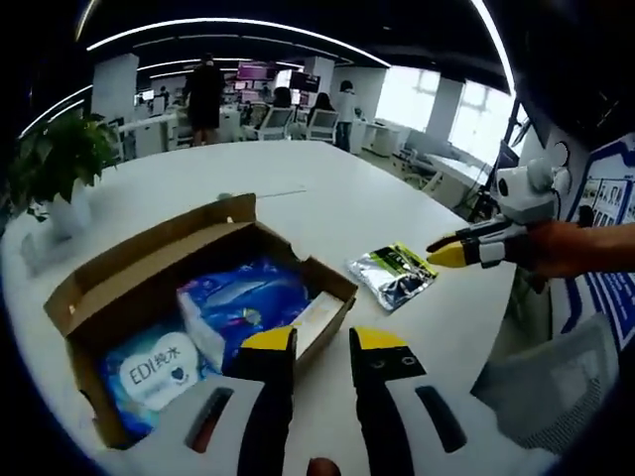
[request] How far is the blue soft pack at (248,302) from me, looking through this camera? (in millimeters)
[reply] 184mm
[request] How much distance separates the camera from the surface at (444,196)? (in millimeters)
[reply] 2477mm
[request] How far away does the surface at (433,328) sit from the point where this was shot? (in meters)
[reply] 0.269m
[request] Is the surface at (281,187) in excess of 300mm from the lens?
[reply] Yes
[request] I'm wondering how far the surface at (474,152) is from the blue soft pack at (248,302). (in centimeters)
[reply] 520.5cm
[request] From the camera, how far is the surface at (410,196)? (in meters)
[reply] 0.688m
